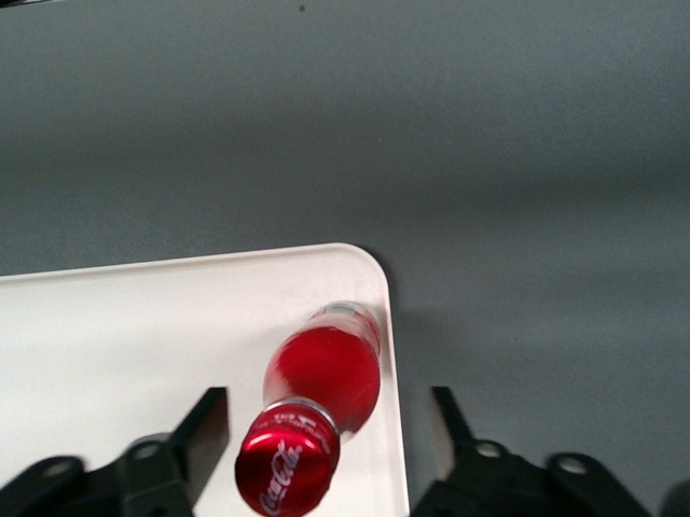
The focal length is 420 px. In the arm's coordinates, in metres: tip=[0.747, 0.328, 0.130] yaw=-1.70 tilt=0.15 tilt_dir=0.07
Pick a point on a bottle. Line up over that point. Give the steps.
Bottle: pixel (321, 381)
Where the gripper would land: (323, 401)
Error right in the picture ≈ 0.000 m
Error up in the picture ≈ 0.008 m
Picture right, in the arm's axes = (cos(yaw), sin(yaw)) = (cos(-1.70), sin(-1.70)) = (-0.129, -0.992)
Picture up, in the arm's axes = (-sin(yaw), cos(yaw)) = (0.992, -0.129)
Move = error right × picture right + error up × picture up = 0.000 × (-0.129, -0.992) + 0.008 × (0.992, -0.129) = (0.008, -0.001) m
Target = tip + move = (0.747, 0.328) + (0.008, -0.001) = (0.755, 0.327) m
Distance to move = √(0.008² + (-0.001)²) = 0.008 m
Lined up before moving (within 0.02 m)? 0.008 < 0.02, so yes
